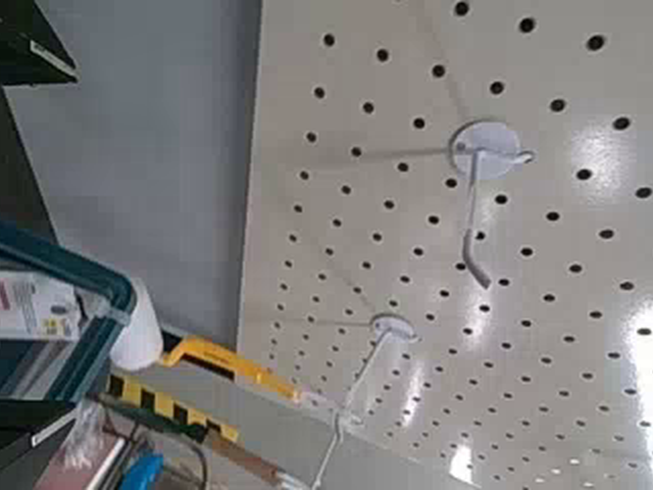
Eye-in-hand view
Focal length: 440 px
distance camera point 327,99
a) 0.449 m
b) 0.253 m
b
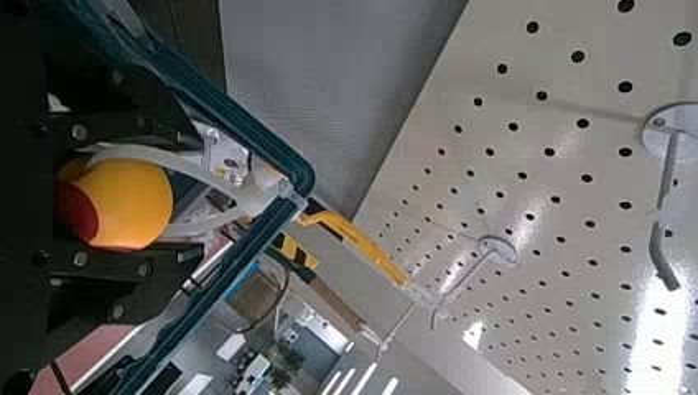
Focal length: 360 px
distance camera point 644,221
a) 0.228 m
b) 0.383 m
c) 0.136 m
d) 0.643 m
a
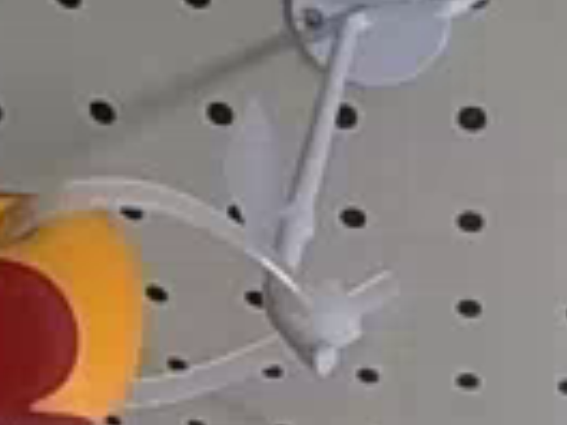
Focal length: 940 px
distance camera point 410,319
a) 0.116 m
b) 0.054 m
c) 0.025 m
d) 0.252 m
d
